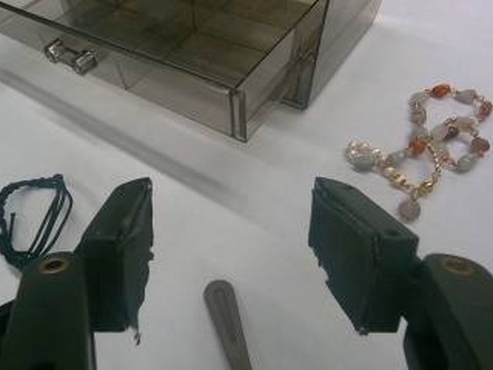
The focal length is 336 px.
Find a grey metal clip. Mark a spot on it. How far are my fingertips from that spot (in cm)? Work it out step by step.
Where the fingertips would meet: at (230, 203), depth: about 11.2 cm
Grey metal clip: at (228, 324), depth: about 13.8 cm
Ahead = object depth - fingertip depth = 13.8 - 11.2 = 2.6 cm
Right of the fingertips: about 0.1 cm
Down from the fingertips: about 5.2 cm
Total distance = sqrt(ahead^2 + right^2 + down^2) = sqrt(2.6^2 + 0.1^2 + 5.2^2) = 5.8 cm
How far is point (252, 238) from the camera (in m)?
0.165
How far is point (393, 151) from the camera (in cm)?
18.9
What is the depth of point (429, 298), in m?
0.060
